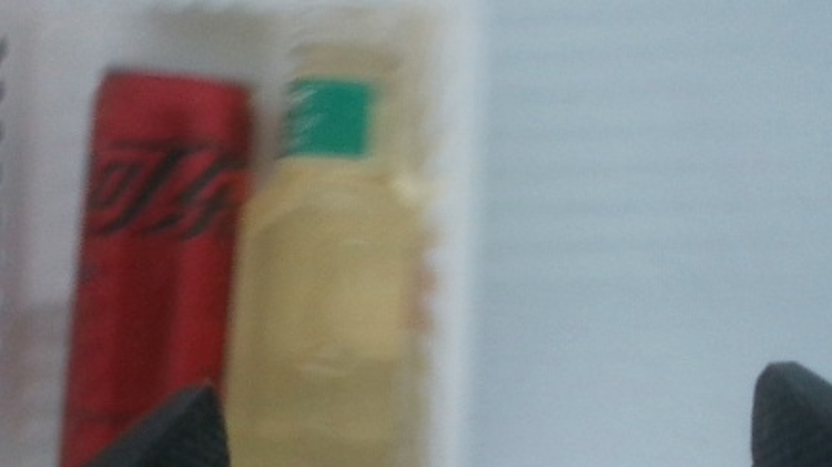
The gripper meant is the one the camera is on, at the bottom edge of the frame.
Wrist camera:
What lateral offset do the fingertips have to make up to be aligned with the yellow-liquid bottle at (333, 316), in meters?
left by 0.051

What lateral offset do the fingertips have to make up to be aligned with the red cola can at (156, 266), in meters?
left by 0.109

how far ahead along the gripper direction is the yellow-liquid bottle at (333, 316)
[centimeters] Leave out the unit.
16.9

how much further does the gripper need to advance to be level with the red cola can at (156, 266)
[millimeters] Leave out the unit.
165

